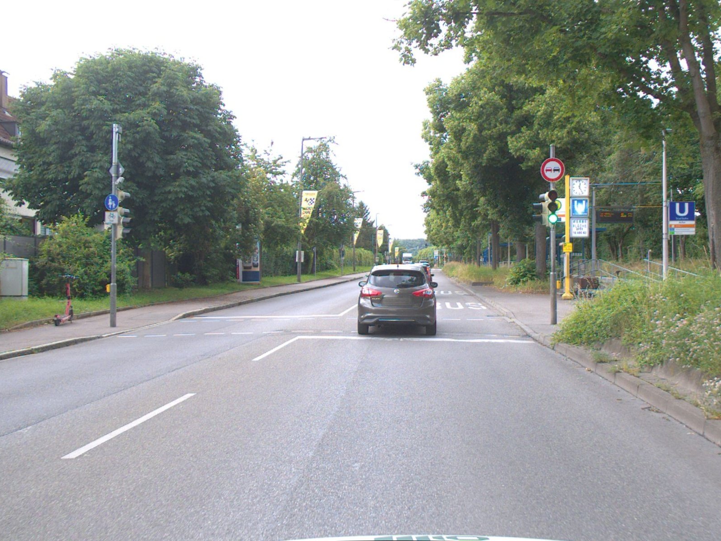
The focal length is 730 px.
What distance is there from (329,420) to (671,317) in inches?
168

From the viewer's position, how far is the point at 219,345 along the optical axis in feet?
47.9

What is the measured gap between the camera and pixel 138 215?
1173 inches

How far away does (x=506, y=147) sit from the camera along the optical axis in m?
32.6

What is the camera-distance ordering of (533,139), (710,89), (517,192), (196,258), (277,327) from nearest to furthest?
1. (710,89)
2. (277,327)
3. (533,139)
4. (517,192)
5. (196,258)

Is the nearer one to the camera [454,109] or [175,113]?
[175,113]

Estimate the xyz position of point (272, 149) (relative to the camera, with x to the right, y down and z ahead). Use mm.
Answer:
(-5832, -7724, 48864)

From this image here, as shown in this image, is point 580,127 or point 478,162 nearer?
point 580,127

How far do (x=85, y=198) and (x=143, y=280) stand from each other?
14.6 ft

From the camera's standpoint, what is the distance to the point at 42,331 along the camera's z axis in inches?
724

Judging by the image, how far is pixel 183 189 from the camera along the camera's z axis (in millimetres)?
28765

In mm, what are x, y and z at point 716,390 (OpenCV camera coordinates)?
(3827, 1234, 7677)

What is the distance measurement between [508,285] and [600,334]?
999 inches

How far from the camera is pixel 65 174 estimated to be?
95.9 ft

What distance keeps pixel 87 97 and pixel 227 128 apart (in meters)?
6.18

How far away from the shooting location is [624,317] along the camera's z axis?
11.2 m

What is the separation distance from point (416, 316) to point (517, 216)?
22.6 metres

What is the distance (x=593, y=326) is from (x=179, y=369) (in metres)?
6.91

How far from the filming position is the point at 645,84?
12.4 meters

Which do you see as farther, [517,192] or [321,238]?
[321,238]

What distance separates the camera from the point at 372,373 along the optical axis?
421 inches

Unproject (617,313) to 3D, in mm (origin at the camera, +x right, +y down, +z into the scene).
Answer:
(4063, 640, 11349)

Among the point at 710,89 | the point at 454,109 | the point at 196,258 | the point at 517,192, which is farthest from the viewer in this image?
the point at 196,258
